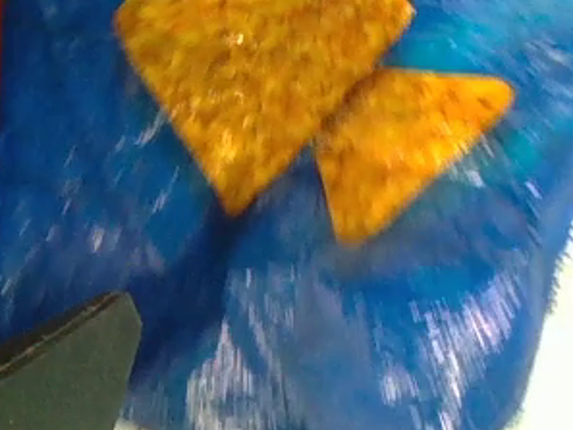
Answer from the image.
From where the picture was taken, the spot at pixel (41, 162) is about 217 millimeters away.
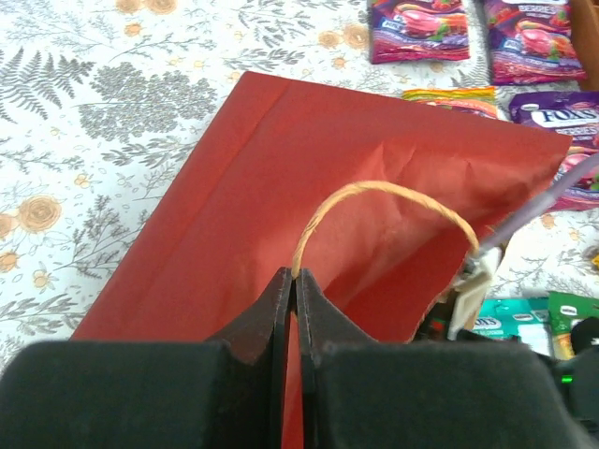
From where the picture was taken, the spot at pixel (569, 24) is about 519 millimeters away.
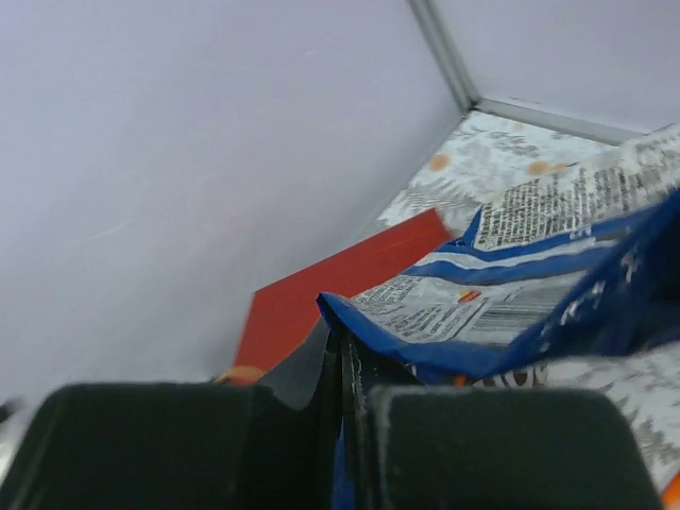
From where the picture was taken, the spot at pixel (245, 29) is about 553 millimeters away.
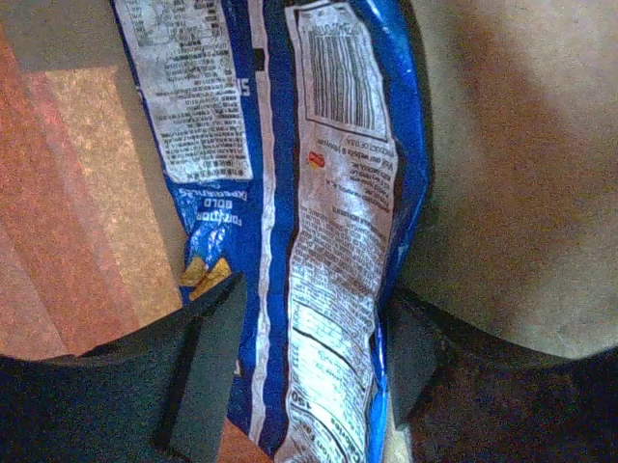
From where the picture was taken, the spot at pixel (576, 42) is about 70 millimeters away.
